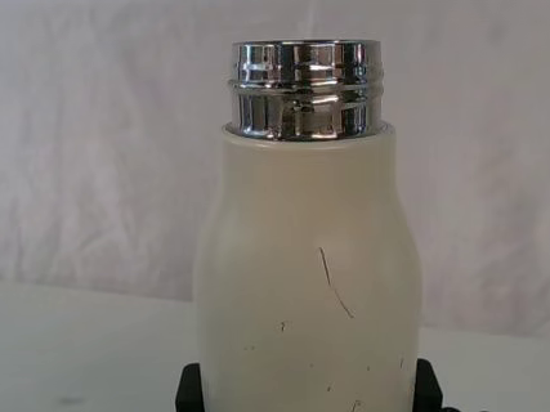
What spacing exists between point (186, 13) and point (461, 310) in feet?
1.335

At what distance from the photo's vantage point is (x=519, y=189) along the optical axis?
0.471 m

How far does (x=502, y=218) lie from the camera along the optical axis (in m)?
0.482

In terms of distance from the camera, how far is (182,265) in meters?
0.576

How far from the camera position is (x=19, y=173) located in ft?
1.931

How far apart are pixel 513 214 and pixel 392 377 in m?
0.393

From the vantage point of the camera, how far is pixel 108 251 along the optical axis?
592 millimetres

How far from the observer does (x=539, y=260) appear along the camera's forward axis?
486 mm

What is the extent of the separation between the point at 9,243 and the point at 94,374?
0.299 metres

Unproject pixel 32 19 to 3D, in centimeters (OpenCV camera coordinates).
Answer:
(-25.2, -19.4, 53.5)

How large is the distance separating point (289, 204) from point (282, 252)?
0.013 meters

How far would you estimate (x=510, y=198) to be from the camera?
1.560ft

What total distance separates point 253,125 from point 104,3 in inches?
18.01

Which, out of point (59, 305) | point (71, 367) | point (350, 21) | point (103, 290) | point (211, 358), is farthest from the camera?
point (103, 290)

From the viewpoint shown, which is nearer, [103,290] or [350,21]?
[350,21]

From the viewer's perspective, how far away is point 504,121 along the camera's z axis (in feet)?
1.504

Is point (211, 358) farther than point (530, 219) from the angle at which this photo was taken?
No

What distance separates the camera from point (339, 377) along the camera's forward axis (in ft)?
0.441

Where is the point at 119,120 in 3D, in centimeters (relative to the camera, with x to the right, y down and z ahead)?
(-16.5, -9.1, 54.2)

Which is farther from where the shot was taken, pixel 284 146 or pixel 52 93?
pixel 52 93

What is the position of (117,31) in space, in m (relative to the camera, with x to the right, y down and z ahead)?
(-0.158, -0.176, 0.516)

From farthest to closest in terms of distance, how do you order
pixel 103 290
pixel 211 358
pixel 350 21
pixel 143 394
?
1. pixel 103 290
2. pixel 350 21
3. pixel 143 394
4. pixel 211 358

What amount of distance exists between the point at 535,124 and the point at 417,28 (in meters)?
0.137
